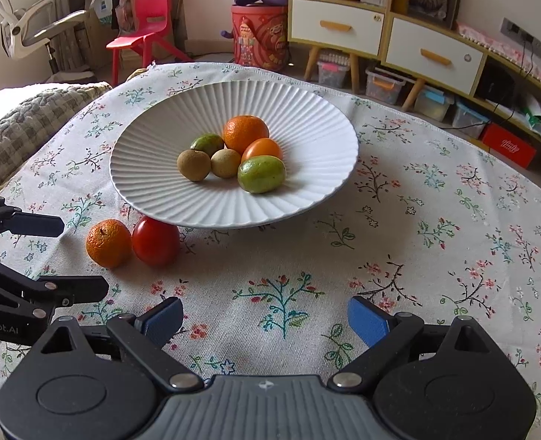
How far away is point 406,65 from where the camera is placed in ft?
2.764

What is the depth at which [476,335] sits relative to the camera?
0.218ft

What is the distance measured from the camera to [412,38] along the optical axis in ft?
2.439

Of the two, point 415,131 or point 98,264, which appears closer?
point 98,264

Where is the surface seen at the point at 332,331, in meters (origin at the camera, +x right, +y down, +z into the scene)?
(0.038, 0.068, 0.157)

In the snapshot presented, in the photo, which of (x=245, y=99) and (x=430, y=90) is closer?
(x=245, y=99)

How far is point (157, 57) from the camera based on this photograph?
1.269m

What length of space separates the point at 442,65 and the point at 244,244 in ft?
3.443

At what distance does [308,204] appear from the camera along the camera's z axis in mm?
167

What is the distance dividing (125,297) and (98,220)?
8.6 cm

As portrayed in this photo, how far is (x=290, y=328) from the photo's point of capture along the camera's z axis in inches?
6.24

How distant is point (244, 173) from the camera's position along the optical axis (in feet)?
0.627

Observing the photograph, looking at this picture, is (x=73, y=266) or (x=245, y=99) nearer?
(x=73, y=266)

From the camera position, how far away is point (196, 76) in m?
0.365

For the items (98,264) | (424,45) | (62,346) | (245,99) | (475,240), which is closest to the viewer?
(62,346)

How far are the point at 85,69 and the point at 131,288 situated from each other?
6.617 feet

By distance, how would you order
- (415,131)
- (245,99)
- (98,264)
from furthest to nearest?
(415,131)
(245,99)
(98,264)

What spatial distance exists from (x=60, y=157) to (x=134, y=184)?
0.618 ft

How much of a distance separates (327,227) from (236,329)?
0.332ft

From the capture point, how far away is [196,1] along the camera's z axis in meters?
1.183

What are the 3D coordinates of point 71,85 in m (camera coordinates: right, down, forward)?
(-0.358, -0.251, 0.361)

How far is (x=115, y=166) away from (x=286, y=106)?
0.174 meters

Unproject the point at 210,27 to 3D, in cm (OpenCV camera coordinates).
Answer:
(-33.7, -112.4, 129.4)
